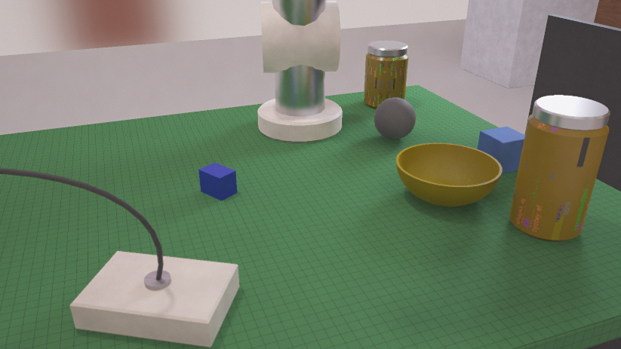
> How far is the jar at (558, 166) from where the picture was taken (cm)? A rough figure will do. Digits only.
55
> distance camera the ball at (395, 118)
Answer in cm. A rough figure will do. Digits only.
82
> Depth to the spot at (353, 111), please. Answer in cm. A rough figure will do. Digits only.
98
> Does the block at (218, 181) lie beyond 150 cm of the camera?
No
> the spot at (306, 124) vs the spot at (57, 251), which is further away
spot at (306, 124)
